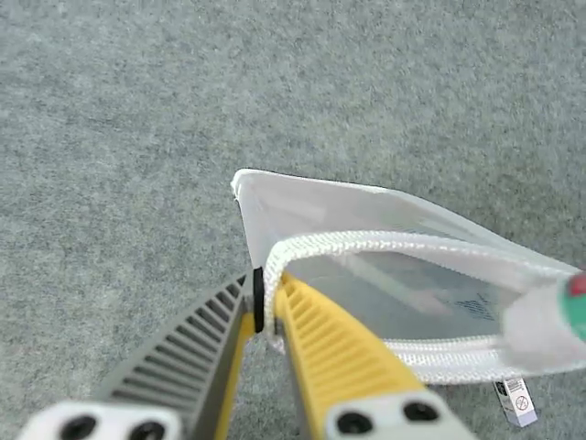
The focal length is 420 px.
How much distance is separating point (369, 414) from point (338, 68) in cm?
31.5

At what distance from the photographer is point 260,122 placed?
32.6cm

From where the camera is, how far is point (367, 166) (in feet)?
1.109

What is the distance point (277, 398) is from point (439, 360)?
0.588 ft

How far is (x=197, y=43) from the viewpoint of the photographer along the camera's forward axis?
325 mm

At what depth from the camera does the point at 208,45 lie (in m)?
0.327

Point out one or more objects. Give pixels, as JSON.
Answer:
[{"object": "pouch", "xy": [366, 221]}]

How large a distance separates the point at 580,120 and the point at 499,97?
0.084 m

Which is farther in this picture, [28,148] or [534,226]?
[534,226]

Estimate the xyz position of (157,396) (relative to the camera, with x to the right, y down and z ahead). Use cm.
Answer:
(-2.4, 3.5, 8.1)

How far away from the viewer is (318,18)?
0.347 metres

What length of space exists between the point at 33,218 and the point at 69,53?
123mm

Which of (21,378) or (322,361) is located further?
(21,378)

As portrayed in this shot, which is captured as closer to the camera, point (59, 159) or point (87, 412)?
point (87, 412)

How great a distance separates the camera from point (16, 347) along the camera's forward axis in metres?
0.276

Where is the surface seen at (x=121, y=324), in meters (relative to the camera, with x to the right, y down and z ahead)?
(-0.112, 0.075, 0.289)

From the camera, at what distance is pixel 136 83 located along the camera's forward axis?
313mm

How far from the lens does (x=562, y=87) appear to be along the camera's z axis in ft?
1.254
